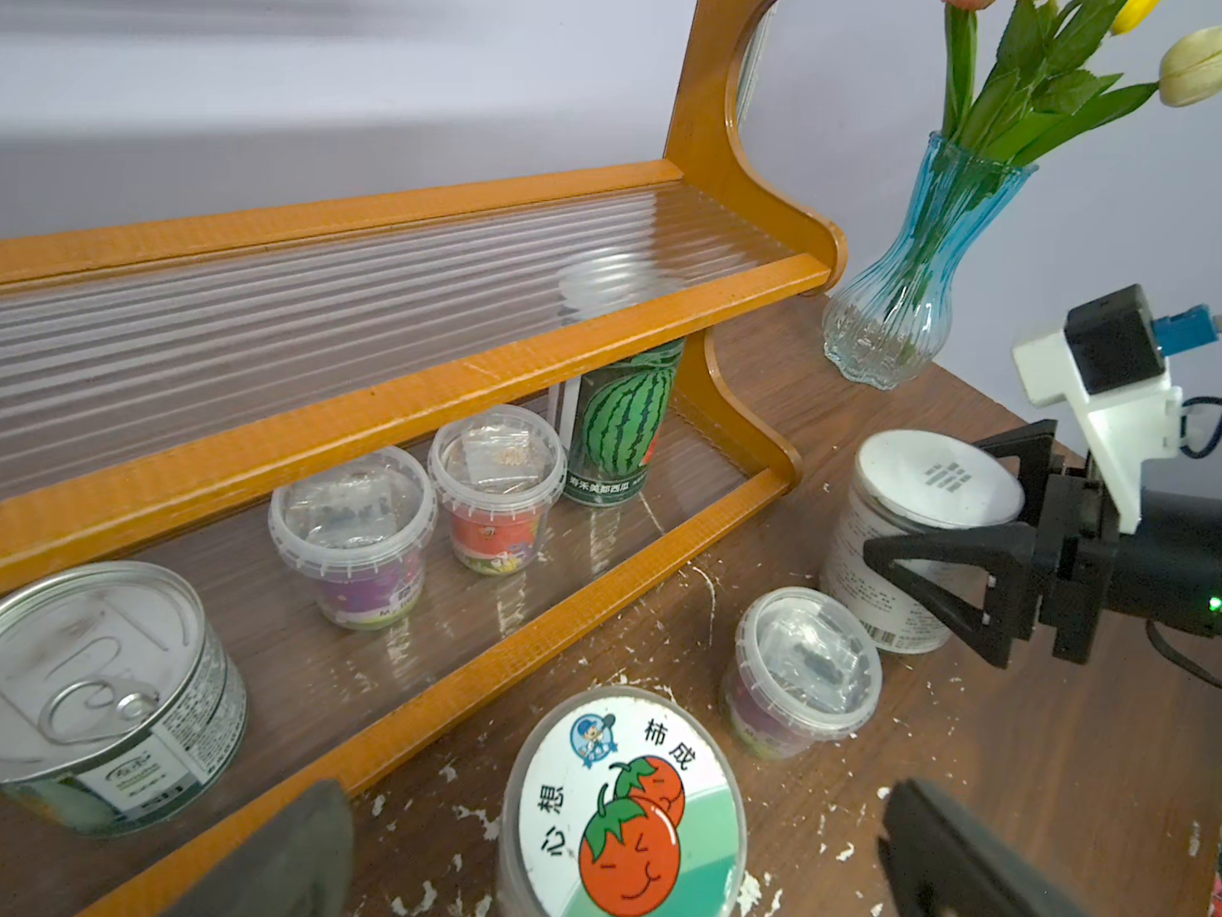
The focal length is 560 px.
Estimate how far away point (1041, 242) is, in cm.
53.7
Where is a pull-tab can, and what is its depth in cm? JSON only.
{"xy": [75, 682], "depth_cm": 18.8}
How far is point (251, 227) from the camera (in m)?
0.24
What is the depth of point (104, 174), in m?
0.38
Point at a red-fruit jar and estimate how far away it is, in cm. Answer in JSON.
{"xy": [628, 850], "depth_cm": 18.1}
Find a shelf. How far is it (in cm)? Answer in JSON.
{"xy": [497, 370], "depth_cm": 20.7}
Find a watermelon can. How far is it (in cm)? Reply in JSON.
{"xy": [622, 422], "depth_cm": 31.5}
